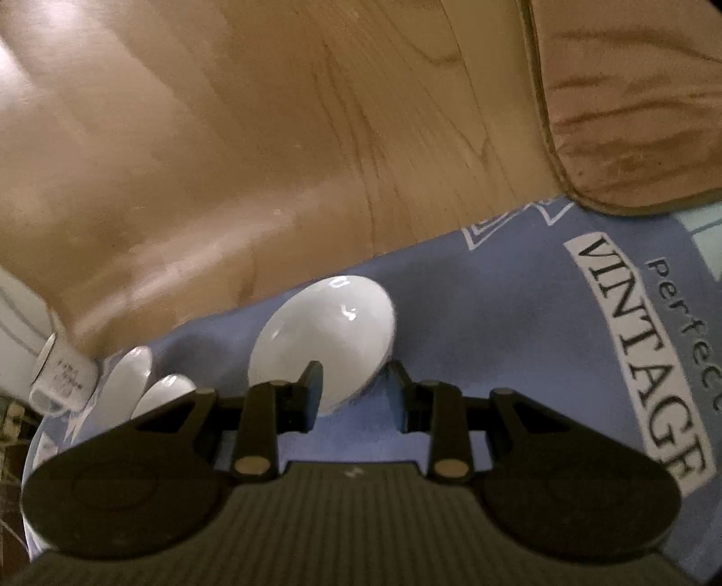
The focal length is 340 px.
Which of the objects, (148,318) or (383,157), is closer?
(383,157)

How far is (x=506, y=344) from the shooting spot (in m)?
0.162

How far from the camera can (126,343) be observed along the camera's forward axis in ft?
1.286

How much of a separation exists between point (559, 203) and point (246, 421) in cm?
24.2

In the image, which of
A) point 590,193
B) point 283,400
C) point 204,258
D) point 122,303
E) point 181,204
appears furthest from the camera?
point 122,303

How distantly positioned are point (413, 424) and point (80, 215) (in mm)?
403

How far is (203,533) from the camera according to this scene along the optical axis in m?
0.037

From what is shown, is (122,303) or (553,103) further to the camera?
(122,303)

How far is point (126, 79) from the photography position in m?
0.184

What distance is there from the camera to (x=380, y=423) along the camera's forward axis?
0.546ft

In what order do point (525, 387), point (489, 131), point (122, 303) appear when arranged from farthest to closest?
point (122, 303) → point (489, 131) → point (525, 387)

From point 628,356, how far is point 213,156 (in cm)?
32.1

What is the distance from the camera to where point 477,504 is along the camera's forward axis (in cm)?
4.5

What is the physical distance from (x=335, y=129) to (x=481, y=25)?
14.1 cm

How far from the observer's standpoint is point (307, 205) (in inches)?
11.15

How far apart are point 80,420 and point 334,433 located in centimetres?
39.4

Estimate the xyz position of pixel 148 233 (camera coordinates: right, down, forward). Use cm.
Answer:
(-22.1, -6.4, 30.8)

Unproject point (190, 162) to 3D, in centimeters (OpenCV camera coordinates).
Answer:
(-14.4, -11.5, 25.3)

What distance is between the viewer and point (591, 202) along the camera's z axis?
192mm

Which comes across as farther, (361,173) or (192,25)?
(361,173)

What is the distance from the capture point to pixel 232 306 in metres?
0.300

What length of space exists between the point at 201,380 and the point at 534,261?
25.7cm

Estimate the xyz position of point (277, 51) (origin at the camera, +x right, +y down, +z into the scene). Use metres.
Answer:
(-0.056, -0.172, 0.190)
